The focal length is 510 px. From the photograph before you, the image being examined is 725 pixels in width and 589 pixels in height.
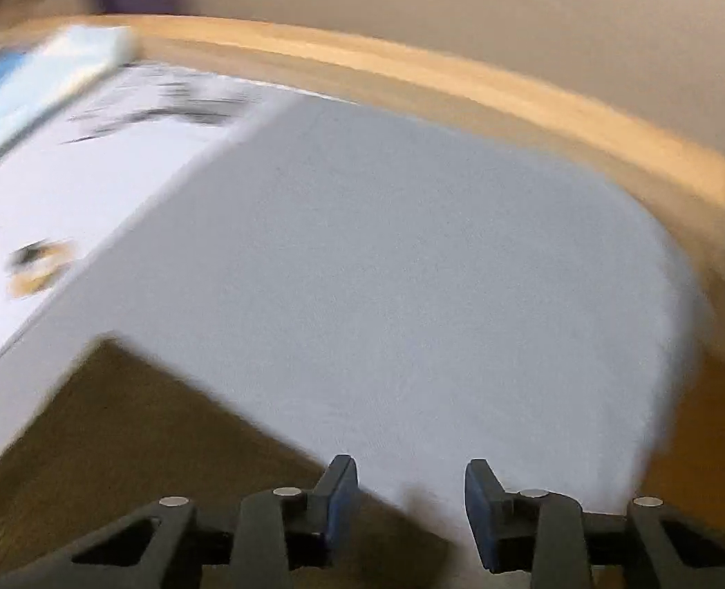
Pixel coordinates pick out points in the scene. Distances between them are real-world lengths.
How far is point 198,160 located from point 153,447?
0.26 m

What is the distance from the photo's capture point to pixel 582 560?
0.07 meters

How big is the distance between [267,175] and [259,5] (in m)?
0.81

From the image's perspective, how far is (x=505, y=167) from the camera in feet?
1.26

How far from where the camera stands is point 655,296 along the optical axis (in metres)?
0.29

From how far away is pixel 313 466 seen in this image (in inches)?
9.05

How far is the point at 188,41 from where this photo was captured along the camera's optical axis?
21.17 inches

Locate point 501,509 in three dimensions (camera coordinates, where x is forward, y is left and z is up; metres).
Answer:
(0.095, -0.028, -0.043)

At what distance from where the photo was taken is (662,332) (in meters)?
0.27

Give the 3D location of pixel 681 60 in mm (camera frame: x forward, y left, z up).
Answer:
(598, -452, 360)

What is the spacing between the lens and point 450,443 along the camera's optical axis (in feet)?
0.77

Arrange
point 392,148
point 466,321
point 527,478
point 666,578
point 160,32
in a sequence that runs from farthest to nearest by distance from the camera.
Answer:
point 160,32
point 392,148
point 466,321
point 527,478
point 666,578

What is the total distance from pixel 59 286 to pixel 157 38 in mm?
397

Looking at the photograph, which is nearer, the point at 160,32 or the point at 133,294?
the point at 133,294

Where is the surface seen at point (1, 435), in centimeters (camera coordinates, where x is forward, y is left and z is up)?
(25.2, 22.5, -7.8)

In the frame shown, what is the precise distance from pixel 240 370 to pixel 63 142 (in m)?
0.40

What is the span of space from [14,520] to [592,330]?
1.120 ft

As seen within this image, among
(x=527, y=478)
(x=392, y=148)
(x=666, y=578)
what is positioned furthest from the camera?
(x=392, y=148)

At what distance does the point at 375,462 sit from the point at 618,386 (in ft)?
0.45

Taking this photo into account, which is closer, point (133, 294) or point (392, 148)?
point (133, 294)

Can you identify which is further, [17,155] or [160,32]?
[160,32]

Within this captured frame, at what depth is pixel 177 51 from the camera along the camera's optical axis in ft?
1.82

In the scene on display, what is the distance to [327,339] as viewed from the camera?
281mm
